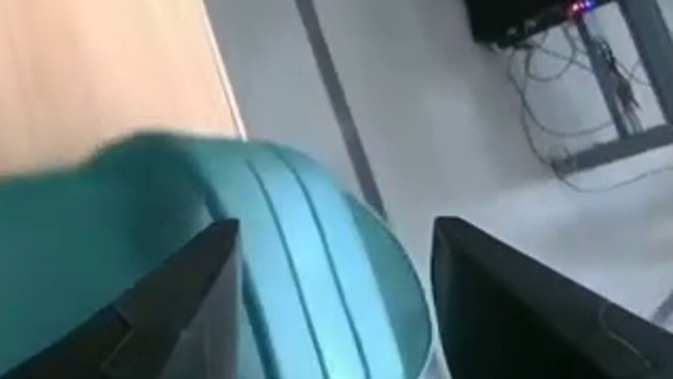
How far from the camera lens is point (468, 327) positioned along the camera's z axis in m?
0.09

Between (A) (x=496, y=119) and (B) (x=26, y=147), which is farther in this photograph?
(A) (x=496, y=119)

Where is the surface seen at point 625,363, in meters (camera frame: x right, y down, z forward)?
(0.026, 0.016, 0.066)

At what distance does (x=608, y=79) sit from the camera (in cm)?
302.1

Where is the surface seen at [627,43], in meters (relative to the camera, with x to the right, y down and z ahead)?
(1.293, -0.657, 3.107)

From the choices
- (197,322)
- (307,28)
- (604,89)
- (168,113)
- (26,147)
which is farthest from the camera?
(604,89)

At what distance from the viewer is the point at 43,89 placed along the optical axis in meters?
0.20

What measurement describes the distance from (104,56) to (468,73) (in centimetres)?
253.5

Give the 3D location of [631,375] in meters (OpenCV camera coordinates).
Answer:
(0.026, 0.016, 0.064)

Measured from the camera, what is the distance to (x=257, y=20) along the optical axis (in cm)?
181.0

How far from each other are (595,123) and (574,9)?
0.81 m

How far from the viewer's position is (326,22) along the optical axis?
2.05 m

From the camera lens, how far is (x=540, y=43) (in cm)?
304.2

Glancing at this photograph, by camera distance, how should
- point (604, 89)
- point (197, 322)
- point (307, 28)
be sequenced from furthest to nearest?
point (604, 89) > point (307, 28) > point (197, 322)

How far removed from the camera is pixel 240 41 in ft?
5.69

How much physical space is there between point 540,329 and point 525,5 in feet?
9.09

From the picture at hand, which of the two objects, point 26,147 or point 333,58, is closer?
point 26,147

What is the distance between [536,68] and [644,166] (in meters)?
1.17

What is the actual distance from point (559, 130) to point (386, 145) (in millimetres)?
1233

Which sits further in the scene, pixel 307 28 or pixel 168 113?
pixel 307 28

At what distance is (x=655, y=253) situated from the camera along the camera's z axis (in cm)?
361.9

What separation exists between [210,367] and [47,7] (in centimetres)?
17.8

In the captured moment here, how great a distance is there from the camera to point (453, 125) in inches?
96.49
